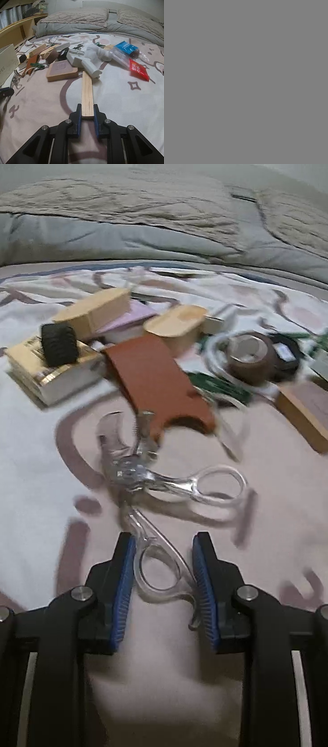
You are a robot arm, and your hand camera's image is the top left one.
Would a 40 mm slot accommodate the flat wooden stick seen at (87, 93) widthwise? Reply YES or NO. YES
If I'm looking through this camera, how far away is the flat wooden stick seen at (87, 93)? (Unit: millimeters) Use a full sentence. Seen from the camera, the flat wooden stick seen at (87, 93) lies at a depth of 126 mm.
